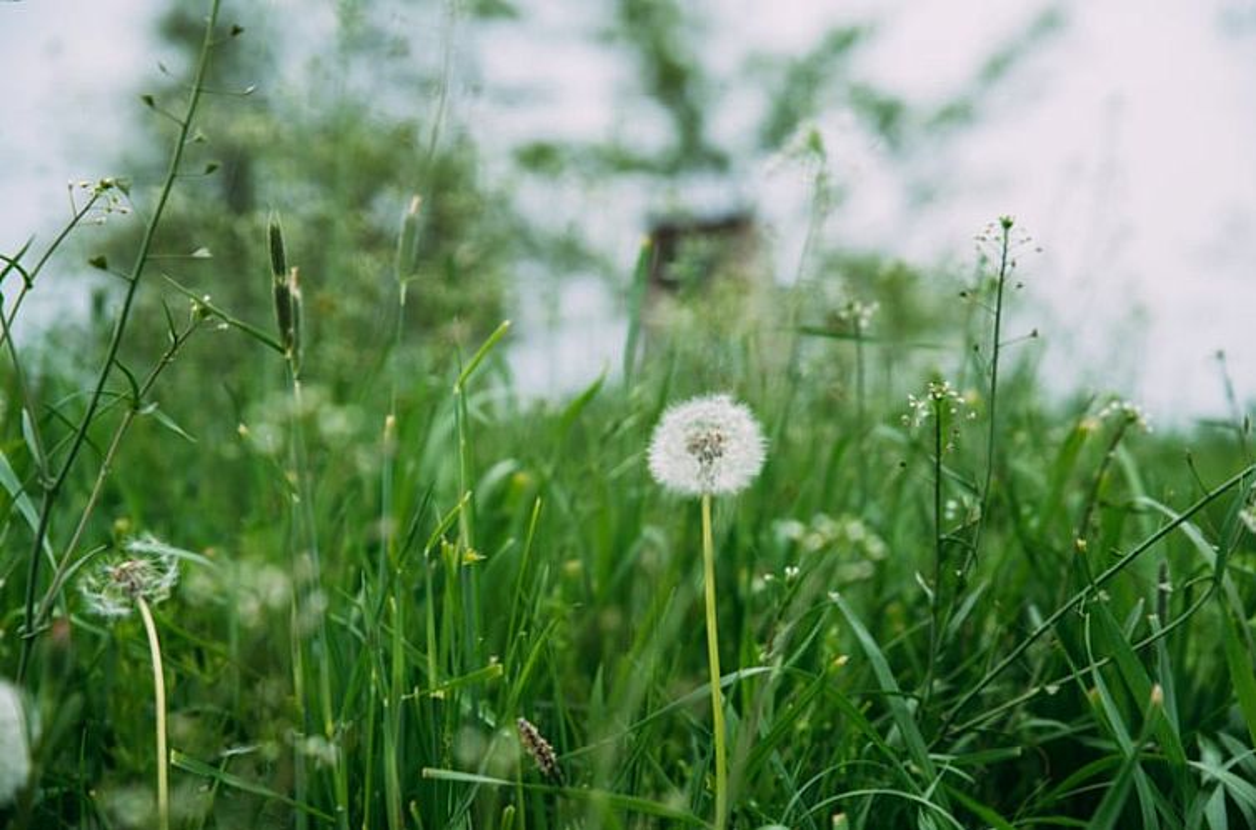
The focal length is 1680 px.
Prompt: I need to know which of the white dandelion puff located at column 707, row 447 and the spot at pixel column 991, row 684 is farther from the camera.
[A] the spot at pixel column 991, row 684
[B] the white dandelion puff located at column 707, row 447
Response: [A] the spot at pixel column 991, row 684

Prompt: For the spot at pixel column 890, row 610 and the green leaf located at column 570, row 794, which is farther from the camera?
[A] the spot at pixel column 890, row 610
[B] the green leaf located at column 570, row 794
Response: [A] the spot at pixel column 890, row 610

Prompt: If you stretched a string from the green leaf located at column 570, row 794 straight to the thin stem located at column 105, row 470, how long would it be?
[A] 21.0 centimeters
[B] 13.7 centimeters
Response: [A] 21.0 centimeters

Prompt: How far from the camera would you say the thin stem located at column 105, row 470 is?
[A] 33.3 centimeters
[B] 62.7 centimeters
Response: [B] 62.7 centimeters

